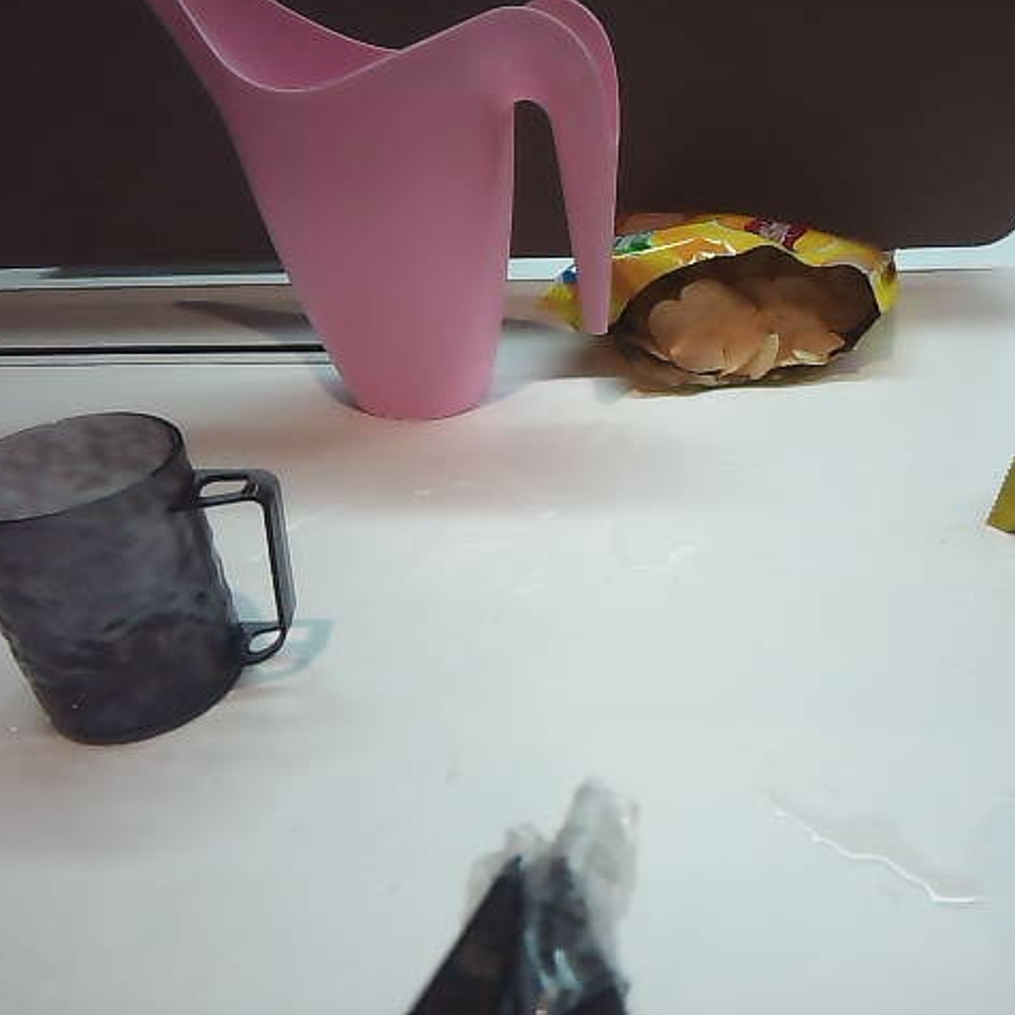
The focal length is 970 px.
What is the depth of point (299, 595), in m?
0.42
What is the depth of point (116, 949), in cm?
27.9
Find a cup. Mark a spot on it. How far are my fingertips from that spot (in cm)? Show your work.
Where the fingertips would meet: pixel (537, 877), depth ≈ 9.6 cm
Cup: pixel (77, 525), depth ≈ 30.9 cm
Ahead = object depth - fingertip depth = 30.9 - 9.6 = 21.3 cm
Right of the fingertips ≈ -16.5 cm
Down from the fingertips ≈ -2.9 cm
Distance = √(ahead² + right² + down²) = √(21.3² + (-16.5)² + (-2.9)²) = 27.1 cm
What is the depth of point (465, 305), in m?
0.53
